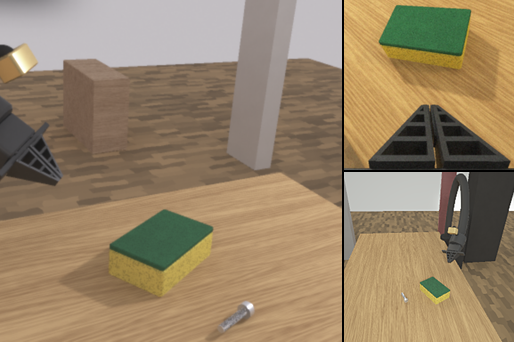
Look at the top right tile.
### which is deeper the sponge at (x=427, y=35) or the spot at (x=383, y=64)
the spot at (x=383, y=64)

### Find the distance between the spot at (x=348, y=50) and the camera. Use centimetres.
25.5 cm

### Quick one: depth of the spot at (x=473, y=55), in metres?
0.221 m

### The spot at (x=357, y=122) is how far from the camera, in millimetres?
207 mm

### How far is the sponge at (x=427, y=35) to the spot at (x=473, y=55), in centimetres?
6.7 cm

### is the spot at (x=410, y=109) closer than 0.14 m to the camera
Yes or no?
no

